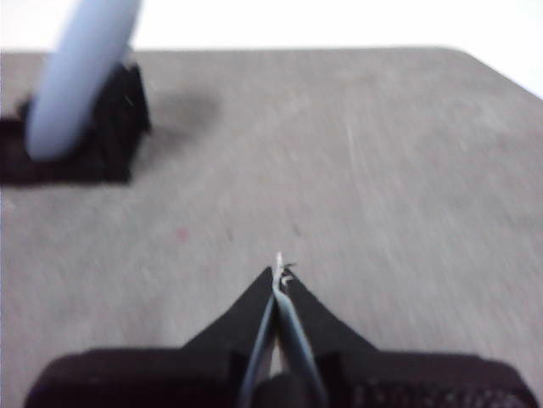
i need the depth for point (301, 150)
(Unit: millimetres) 410mm
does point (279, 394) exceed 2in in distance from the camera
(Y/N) Y
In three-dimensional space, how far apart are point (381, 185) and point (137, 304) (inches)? 9.2in
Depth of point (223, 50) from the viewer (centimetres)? 69.7cm
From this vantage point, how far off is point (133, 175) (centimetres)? 36.5cm
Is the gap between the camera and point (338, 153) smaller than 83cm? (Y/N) Y
